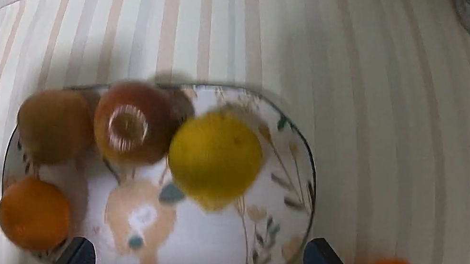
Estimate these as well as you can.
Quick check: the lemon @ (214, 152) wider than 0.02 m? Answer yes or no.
Yes

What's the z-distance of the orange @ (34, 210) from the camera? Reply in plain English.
I'd estimate 0.200 m.

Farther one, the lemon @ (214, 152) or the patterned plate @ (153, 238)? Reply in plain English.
The farther one is the patterned plate.

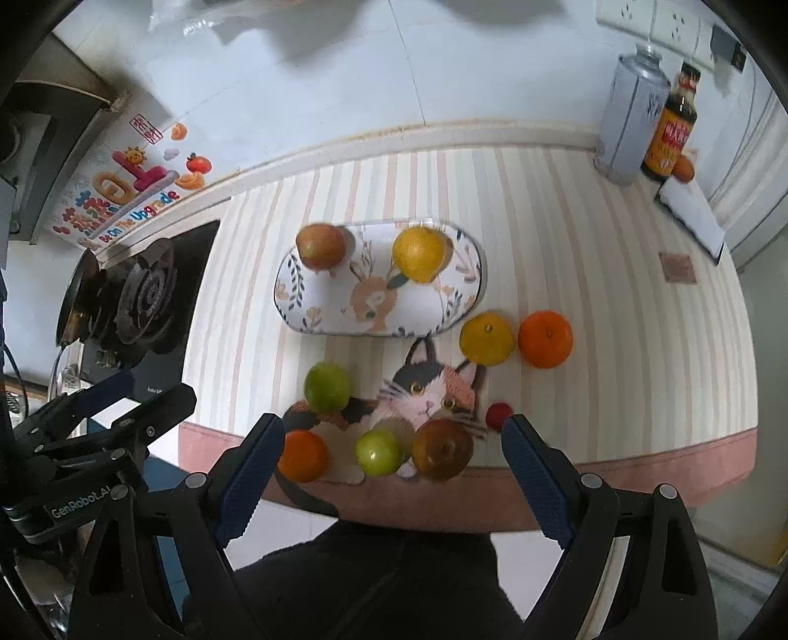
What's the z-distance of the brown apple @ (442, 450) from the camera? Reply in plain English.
I'd estimate 0.273 m.

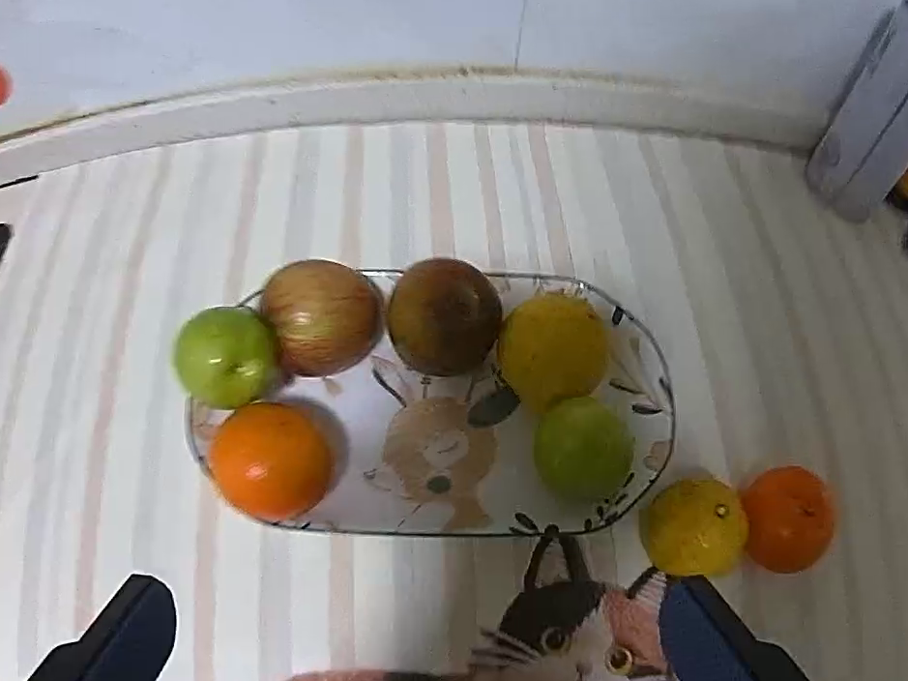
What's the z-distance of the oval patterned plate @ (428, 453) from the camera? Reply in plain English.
I'd estimate 0.332 m.

